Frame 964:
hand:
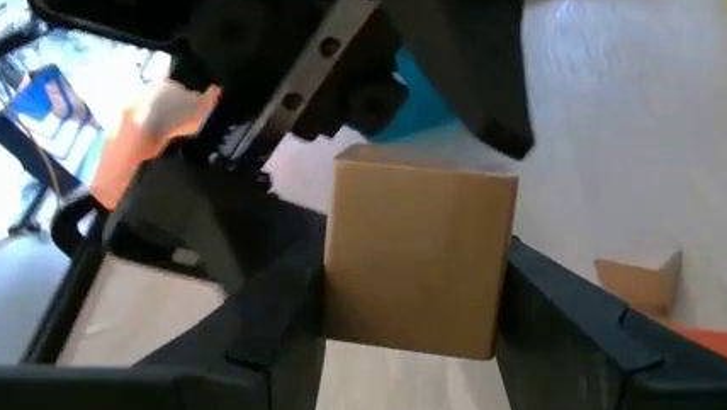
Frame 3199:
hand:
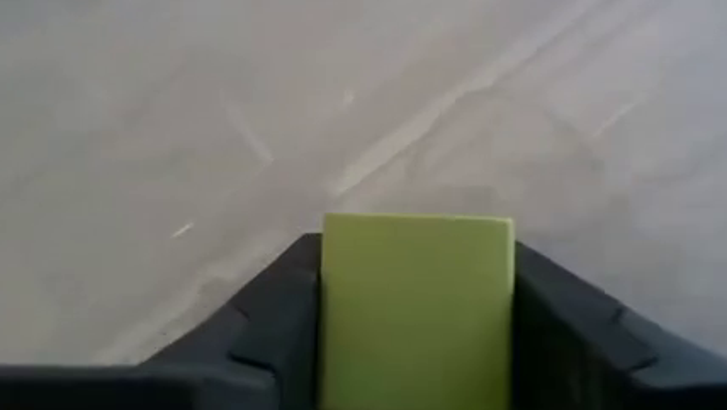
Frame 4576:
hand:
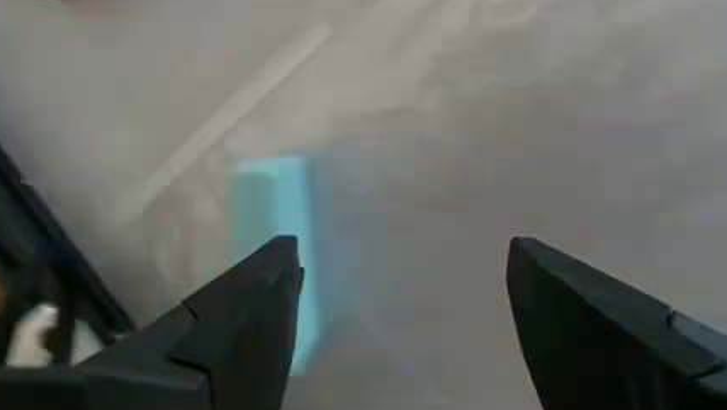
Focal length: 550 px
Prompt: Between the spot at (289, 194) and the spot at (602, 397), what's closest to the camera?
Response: the spot at (602, 397)

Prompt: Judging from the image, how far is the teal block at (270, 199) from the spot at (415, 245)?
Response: 48mm

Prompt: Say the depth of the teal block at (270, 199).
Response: 157mm

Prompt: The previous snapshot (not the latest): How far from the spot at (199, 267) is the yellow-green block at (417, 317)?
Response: 56mm

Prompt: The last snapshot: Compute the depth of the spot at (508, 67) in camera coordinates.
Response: 157mm

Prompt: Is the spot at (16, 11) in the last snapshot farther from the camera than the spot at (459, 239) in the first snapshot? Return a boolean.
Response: true

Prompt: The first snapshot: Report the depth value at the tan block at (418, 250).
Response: 85mm

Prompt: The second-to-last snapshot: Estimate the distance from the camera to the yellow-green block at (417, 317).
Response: 86mm

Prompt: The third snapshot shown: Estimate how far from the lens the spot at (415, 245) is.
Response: 174mm

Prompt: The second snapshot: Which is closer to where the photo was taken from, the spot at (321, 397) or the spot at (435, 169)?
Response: the spot at (321, 397)

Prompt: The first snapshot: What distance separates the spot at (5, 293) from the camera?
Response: 2289mm

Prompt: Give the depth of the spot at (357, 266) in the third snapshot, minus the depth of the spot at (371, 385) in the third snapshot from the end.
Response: -139mm

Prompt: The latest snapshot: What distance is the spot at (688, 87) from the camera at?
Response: 151mm

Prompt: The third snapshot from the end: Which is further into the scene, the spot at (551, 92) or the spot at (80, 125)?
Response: the spot at (80, 125)

